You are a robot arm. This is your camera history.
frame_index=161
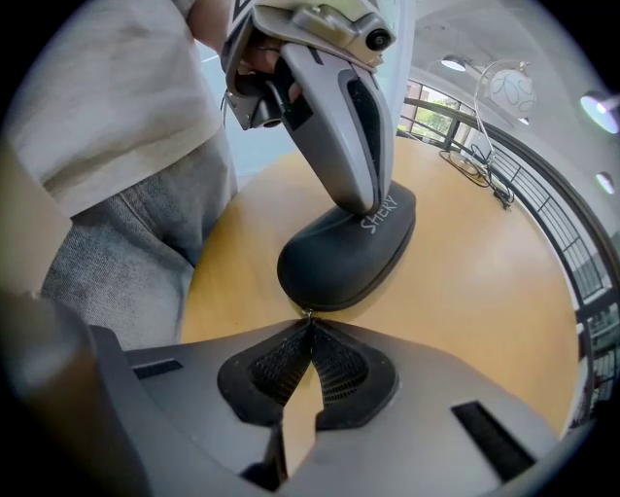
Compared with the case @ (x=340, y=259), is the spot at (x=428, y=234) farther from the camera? Yep
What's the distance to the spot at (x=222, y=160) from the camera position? I'd estimate 0.180 m.
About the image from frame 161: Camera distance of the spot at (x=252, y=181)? 0.245 m or so.
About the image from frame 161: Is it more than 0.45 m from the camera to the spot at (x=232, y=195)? Nope
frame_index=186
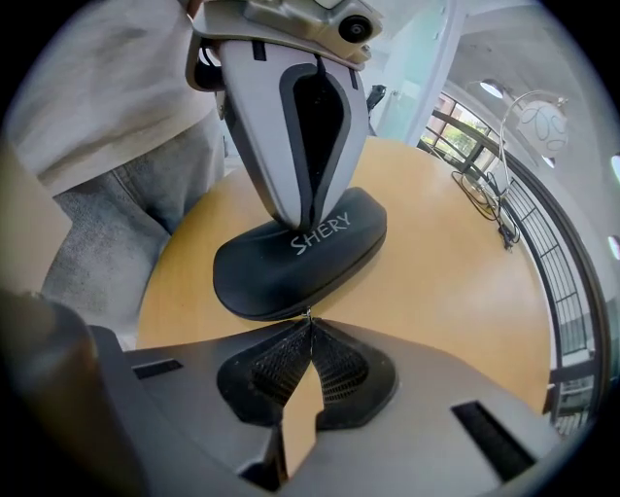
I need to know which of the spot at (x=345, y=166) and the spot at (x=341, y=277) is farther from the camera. The spot at (x=341, y=277) lies farther out.
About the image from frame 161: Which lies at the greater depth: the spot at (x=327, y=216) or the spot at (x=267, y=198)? the spot at (x=267, y=198)
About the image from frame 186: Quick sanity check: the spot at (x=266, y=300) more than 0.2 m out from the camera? Nope
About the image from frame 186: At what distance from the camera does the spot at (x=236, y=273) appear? Maybe 0.090 m.
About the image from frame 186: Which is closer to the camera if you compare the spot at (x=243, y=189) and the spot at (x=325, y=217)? Pretty sure it's the spot at (x=325, y=217).
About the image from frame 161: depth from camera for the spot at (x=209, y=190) 0.180 m, roughly.
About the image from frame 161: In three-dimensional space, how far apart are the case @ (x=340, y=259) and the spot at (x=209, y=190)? Close to 0.207 m.
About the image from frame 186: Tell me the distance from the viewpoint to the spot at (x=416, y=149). 0.390 m or so.
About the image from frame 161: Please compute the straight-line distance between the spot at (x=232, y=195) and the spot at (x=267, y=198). My estimate is 0.067 m.
